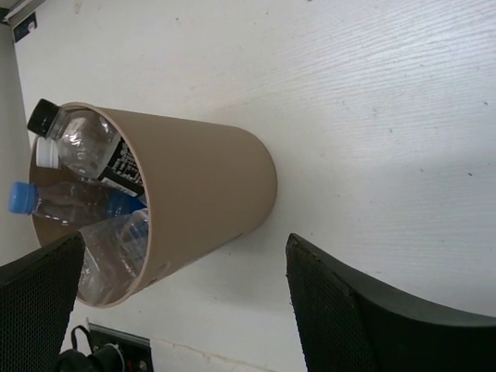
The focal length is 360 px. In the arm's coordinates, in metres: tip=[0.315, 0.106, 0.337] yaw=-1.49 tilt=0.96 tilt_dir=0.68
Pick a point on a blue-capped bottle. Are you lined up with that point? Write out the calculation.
Blue-capped bottle: at (56, 199)
Going straight down, the gripper lands at: (379, 183)
Offset right in the image ~ -0.260 m
Offset up in the image ~ -0.017 m
Image right, in the arm's axes = (cos(yaw), sin(yaw)) = (cos(-1.49), sin(-1.49)) = (0.081, -0.997)
Image up, in the arm's axes = (-sin(yaw), cos(yaw)) = (0.997, 0.081)
Move = offset right * image right + offset up * image up = -0.260 * (0.081, -0.997) + (-0.017) * (0.997, 0.081) = (-0.038, 0.258) m
Target = tip + move = (0.315, 0.106) + (-0.038, 0.258) = (0.277, 0.364) m
Distance to move = sqrt((-0.038)**2 + 0.258**2) = 0.261 m
Lined up (within 0.02 m)? 0.261 >= 0.02, so no
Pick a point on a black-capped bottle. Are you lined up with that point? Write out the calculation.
Black-capped bottle: at (79, 139)
Going straight down, the gripper lands at: (379, 183)
Offset right in the image ~ -0.178 m
Offset up in the image ~ 0.045 m
Image right, in the arm's axes = (cos(yaw), sin(yaw)) = (cos(-1.49), sin(-1.49)) = (0.081, -0.997)
Image up, in the arm's axes = (-sin(yaw), cos(yaw)) = (0.997, 0.081)
Move = offset right * image right + offset up * image up = -0.178 * (0.081, -0.997) + 0.045 * (0.997, 0.081) = (0.030, 0.181) m
Target = tip + move = (0.315, 0.106) + (0.030, 0.181) = (0.345, 0.287) m
Distance to move = sqrt(0.030**2 + 0.181**2) = 0.183 m
Lined up (within 0.02 m)? 0.183 >= 0.02, so no
